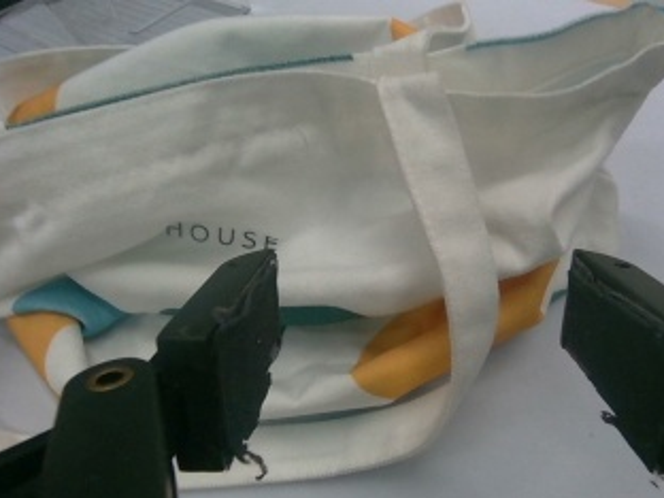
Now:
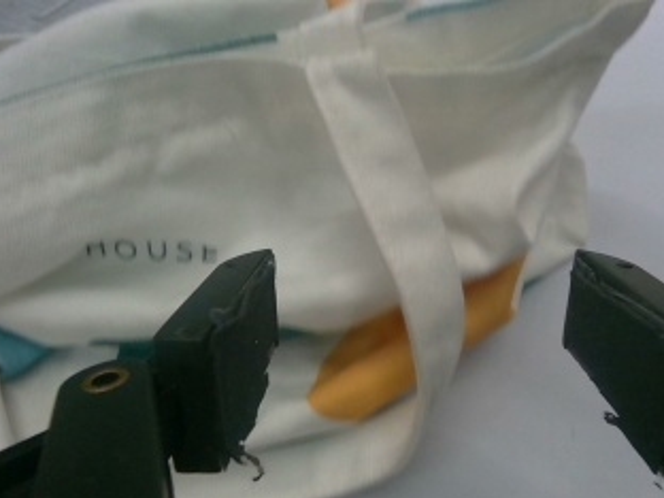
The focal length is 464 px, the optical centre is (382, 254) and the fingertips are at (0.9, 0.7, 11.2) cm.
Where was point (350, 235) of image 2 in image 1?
[401, 232]
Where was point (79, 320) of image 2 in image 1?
[155, 291]
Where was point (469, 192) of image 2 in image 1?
[511, 201]
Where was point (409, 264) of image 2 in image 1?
[453, 258]
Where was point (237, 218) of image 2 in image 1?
[301, 212]
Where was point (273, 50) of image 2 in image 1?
[348, 68]
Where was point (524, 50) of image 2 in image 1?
[568, 81]
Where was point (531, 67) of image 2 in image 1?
[573, 95]
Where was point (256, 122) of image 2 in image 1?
[326, 129]
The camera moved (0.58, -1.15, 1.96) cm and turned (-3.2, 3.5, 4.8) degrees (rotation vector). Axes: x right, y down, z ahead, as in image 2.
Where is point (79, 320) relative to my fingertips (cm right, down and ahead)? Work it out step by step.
In image 1: (155, 291)
Lens distortion: small
Without the rotation = (155, 291) rotated by (3.2, -3.5, -4.8) degrees = (123, 286)
Shift in x = 123 - 79 = 44 px
Pixels from centre = 123 - 382 = -259 px
Depth = (focal length · move right - pixels from centre · move ahead) / shift = (464 · 0.58 - (-259) · 1.96) / 44 = (269.12 - (-507.64)) / 44 = 776.76 / 44 = 17.7 cm
Right of the camera = (x - centre x) · depth / focal length = (79 - 382) · 17.7 / 464 = -11.6 cm
Down from the camera = (y - centre y) · depth / focal length = (320 - 254) · 17.7 / 464 = 2.5 cm
Offset = (right, down, depth) - fingertips = (-11.6, 2.5, 17.7) - (0.9, 0.7, 11.2) = (-12.5, 1.8, 6.5) cm
Between the fingers? no
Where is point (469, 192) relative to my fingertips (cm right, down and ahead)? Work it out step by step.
In image 1: (511, 201)
Lens distortion: small
Without the rotation = (511, 201) rotated by (3.2, -3.5, -4.8) degrees = (476, 166)
Shift in y = 166 - 192 = -26 px
Pixels from centre = 166 - 254 = -88 px
Depth = (focal length · move down - pixels from centre · move ahead) / shift = (464 · (-1.15) - (-88) · 1.96) / (-26) = (-533.6 - (-172.48)) / (-26) = -361.12 / (-26) = 13.9 cm
Right of the camera = (x - centre x) · depth / focal length = (469 - 382) · 13.9 / 464 = 2.6 cm
Down from the camera = (y - centre y) · depth / focal length = (192 - 254) · 13.9 / 464 = -1.9 cm
Offset = (right, down, depth) - fingertips = (2.6, -1.9, 13.9) - (0.9, 0.7, 11.2) = (1.7, -2.6, 2.7) cm
Between the fingers? no
